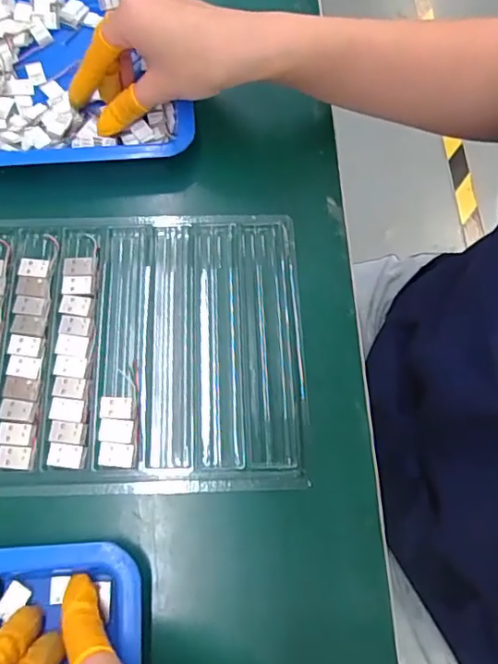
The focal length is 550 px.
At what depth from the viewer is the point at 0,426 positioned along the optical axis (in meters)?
0.312

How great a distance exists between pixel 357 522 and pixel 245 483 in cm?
6.3

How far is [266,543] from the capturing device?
12.39 inches

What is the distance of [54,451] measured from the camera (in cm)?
31.1

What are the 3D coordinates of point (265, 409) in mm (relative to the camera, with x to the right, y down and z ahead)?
(9, 43, 333)

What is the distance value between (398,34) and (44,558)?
0.352m

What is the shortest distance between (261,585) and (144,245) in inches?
8.01

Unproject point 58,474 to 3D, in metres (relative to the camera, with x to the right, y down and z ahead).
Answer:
(-0.105, 0.076, 0.309)

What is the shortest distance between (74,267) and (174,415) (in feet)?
0.362

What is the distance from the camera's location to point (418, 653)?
468 millimetres

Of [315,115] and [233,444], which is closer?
[233,444]

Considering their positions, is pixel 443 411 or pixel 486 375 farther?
pixel 443 411

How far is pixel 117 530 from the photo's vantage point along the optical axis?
0.315m

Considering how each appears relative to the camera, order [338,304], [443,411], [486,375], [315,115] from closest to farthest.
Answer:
[486,375] < [443,411] < [338,304] < [315,115]

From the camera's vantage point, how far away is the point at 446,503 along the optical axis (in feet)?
0.997

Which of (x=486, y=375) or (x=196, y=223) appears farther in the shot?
(x=196, y=223)

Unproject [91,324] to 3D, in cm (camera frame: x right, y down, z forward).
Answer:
(-9.6, -0.6, 33.2)

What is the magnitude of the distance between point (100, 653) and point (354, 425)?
6.54 inches

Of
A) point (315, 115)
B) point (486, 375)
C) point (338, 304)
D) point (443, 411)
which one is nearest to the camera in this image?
point (486, 375)

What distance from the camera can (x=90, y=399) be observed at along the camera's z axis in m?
0.318

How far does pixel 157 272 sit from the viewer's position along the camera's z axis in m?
0.348

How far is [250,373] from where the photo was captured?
0.341 m

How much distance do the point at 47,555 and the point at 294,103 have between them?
32.1 cm
